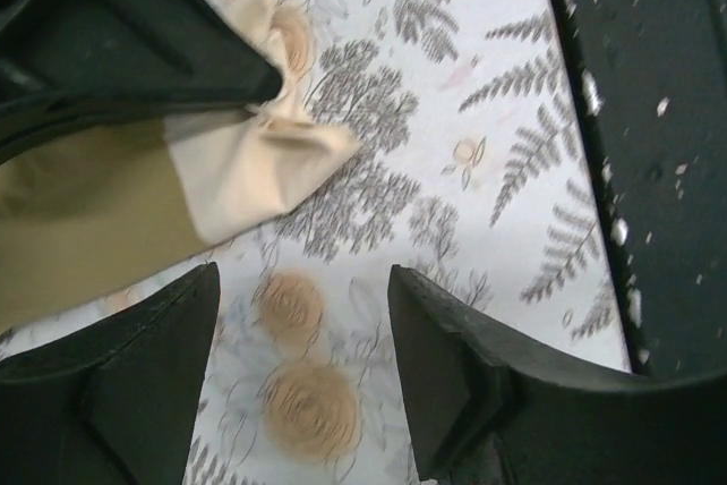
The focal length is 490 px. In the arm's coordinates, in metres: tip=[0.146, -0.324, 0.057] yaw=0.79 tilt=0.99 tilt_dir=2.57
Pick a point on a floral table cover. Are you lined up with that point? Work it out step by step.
Floral table cover: at (415, 20)
Where the gripper would land if it went straight down: (333, 275)
Offset right in the image ≈ 0.034 m
Offset up in the image ≈ 0.097 m
Image right, in the arm's axes = (cos(yaw), sin(yaw)) = (cos(0.79), sin(0.79)) = (0.704, 0.710)
Image up, in the arm's axes = (-sin(yaw), cos(yaw)) = (-0.710, 0.704)
Move = offset right × image right + offset up × image up = 0.034 × (0.704, 0.710) + 0.097 × (-0.710, 0.704) = (-0.045, 0.092) m
New position = tip + move = (0.146, -0.324) + (-0.045, 0.092) = (0.101, -0.232) m
Distance to move = √((-0.045)² + 0.092²) = 0.102 m
Lined up (within 0.02 m)? 0.102 ≥ 0.02, so no
